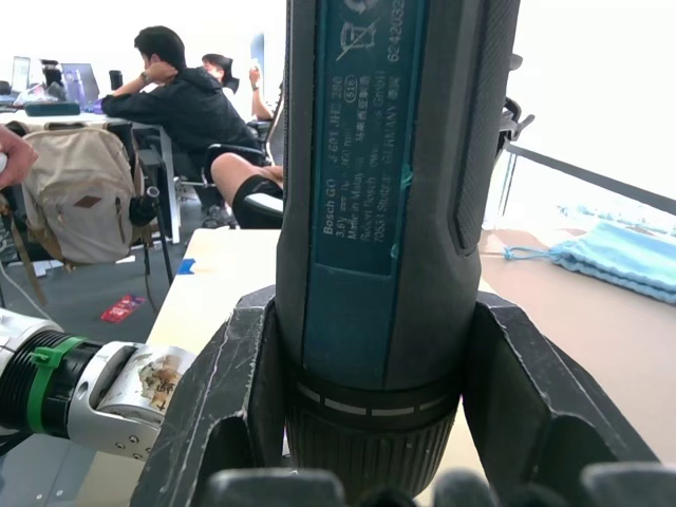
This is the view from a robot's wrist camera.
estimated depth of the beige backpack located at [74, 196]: 1.123 m.
